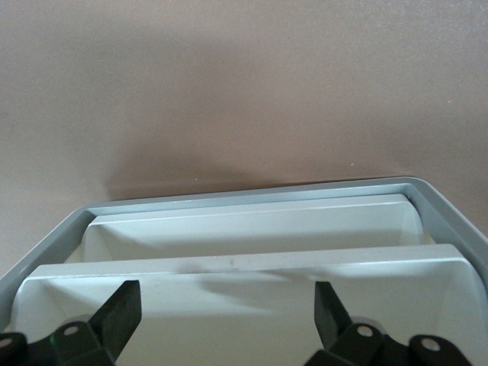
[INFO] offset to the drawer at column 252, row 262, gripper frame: 0.01 metres right, 0.02 metres up, 0.00 metres back
